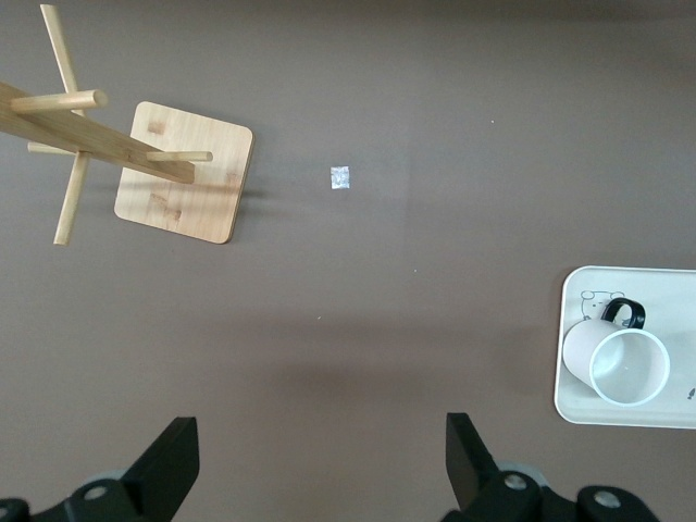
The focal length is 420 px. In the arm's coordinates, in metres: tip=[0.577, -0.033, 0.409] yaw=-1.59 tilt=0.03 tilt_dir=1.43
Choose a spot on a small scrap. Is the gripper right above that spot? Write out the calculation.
Small scrap: at (339, 177)
Going straight down, the gripper lands at: (352, 285)
Error right in the image ≈ -0.016 m
Error up in the image ≈ 0.147 m
Image right, in the arm's axes = (cos(yaw), sin(yaw)) = (cos(-1.59), sin(-1.59)) = (-0.019, -1.000)
Image up, in the arm's axes = (-sin(yaw), cos(yaw)) = (1.000, -0.019)
Move = error right × image right + error up × image up = -0.016 × (-0.019, -1.000) + 0.147 × (1.000, -0.019) = (0.147, 0.013) m
Goal = tip + move = (0.577, -0.033) + (0.147, 0.013) = (0.724, -0.020) m
Length of the move = √(0.147² + 0.013²) = 0.148 m
Lined up (within 0.02 m)? 0.148 ≥ 0.02, so no
